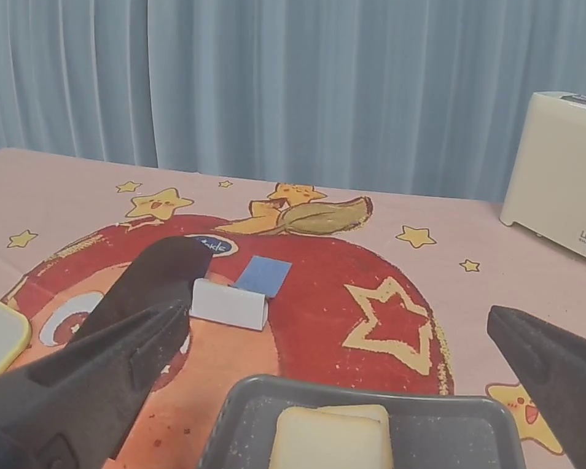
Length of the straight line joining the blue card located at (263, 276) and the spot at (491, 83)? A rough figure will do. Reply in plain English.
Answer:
783 millimetres or so.
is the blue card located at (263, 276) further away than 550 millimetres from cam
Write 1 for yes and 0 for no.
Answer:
0
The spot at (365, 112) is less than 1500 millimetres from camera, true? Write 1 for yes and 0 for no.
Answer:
1
